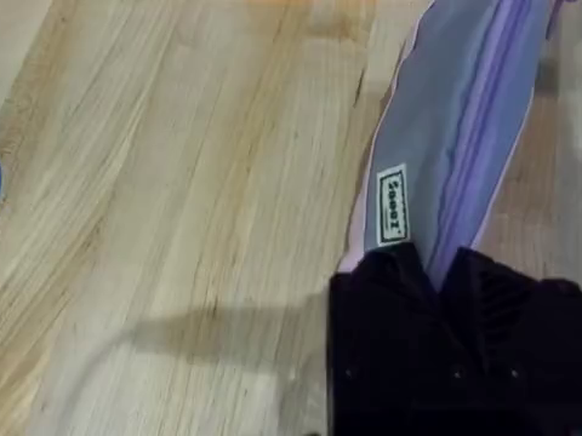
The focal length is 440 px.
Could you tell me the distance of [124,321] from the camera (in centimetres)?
26.0

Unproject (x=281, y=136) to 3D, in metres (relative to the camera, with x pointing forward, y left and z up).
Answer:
(0.293, 0.006, 0.054)

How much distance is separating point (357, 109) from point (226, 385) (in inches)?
7.55

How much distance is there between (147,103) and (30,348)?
0.17 m

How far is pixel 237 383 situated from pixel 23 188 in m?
0.18

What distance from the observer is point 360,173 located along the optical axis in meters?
0.28

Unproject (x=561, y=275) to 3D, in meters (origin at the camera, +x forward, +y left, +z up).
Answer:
(0.259, -0.165, -0.035)

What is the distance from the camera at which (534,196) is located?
0.28 m

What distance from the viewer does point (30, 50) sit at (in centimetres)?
31.8

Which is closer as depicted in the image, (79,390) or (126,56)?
(79,390)

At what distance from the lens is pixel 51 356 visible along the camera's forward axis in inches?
10.05

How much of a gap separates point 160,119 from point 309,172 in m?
0.11

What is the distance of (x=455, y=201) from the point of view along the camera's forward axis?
161mm

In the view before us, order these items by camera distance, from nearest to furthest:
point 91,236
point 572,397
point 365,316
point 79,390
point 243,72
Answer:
point 572,397
point 365,316
point 79,390
point 91,236
point 243,72

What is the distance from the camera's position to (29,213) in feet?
0.93

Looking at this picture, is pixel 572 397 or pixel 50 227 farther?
pixel 50 227

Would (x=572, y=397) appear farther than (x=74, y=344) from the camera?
No

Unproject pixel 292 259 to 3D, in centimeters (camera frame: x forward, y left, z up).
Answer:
(26.7, -0.1, -2.5)

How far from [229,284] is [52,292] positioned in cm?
10.3

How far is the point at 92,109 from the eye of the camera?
0.30 m

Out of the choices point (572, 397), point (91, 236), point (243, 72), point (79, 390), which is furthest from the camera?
point (243, 72)

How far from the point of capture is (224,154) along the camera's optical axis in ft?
0.95

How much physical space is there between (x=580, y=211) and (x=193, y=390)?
25.9 cm
